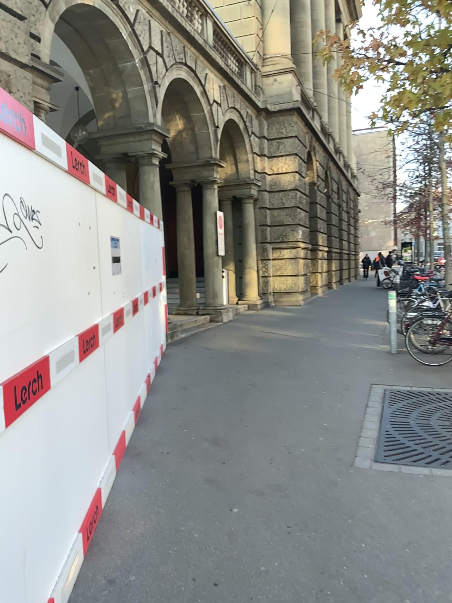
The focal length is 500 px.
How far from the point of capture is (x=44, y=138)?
2135 mm

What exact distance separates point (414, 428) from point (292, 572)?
2326mm

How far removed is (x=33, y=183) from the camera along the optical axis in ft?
6.49

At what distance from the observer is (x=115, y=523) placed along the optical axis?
2883mm

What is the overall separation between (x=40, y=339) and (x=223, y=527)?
5.16ft

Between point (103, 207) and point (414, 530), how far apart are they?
2.77 meters

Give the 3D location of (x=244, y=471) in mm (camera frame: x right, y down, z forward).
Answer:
(140, 1245, 3553)

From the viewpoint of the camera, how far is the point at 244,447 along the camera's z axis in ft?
13.0

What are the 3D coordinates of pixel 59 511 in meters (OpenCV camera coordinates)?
(-0.74, 0.96, 2.23)

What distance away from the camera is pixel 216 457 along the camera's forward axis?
12.5ft

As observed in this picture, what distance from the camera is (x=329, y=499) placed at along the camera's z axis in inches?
123

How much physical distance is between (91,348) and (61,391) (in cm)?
70

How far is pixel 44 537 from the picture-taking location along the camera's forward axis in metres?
2.03

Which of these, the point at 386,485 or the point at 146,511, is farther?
the point at 386,485

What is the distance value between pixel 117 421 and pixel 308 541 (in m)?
1.87

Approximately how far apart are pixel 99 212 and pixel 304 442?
2.39 meters

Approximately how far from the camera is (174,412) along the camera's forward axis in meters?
4.84

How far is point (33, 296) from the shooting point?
1955 mm

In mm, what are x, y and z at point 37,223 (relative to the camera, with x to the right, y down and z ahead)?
(-754, -286, 2021)
